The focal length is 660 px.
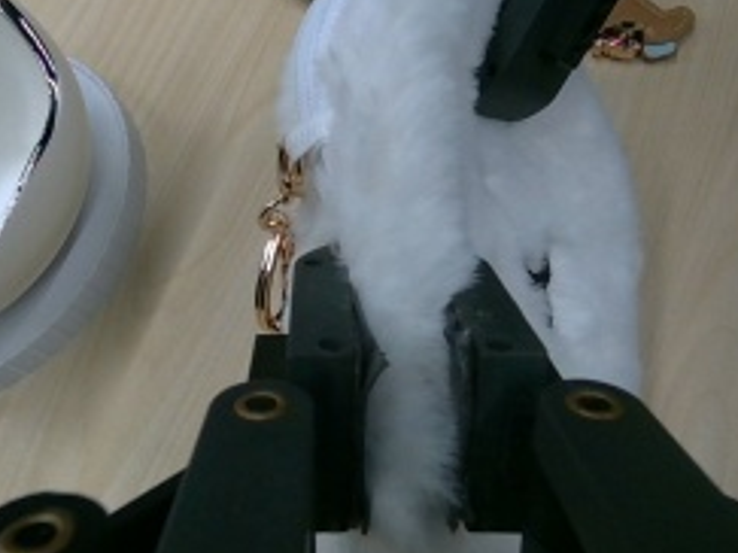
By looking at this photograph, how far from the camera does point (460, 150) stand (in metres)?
0.106

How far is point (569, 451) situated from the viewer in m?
0.065

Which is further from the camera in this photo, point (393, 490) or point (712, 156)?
point (712, 156)

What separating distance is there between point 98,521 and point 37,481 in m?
0.204

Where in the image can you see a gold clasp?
[271, 253]

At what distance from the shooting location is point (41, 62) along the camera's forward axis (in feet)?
0.681

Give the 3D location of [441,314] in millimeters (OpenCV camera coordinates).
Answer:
(10, 5, 93)

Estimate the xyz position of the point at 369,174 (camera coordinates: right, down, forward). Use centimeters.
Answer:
(0.0, -1.6, 10.3)

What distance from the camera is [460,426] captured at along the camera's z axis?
0.085m

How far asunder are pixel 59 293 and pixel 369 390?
0.634 ft

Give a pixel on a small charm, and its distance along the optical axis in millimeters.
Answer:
[639, 25], 256 millimeters

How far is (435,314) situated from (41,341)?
0.650ft

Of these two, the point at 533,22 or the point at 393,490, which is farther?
the point at 533,22

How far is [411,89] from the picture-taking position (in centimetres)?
10.3

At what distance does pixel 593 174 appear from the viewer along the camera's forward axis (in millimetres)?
151

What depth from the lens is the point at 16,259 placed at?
0.203m

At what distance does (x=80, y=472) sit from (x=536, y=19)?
8.23 inches

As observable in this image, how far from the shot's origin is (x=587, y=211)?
15.1cm

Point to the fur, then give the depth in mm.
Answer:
[420, 189], 99 mm

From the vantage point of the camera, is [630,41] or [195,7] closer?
[630,41]
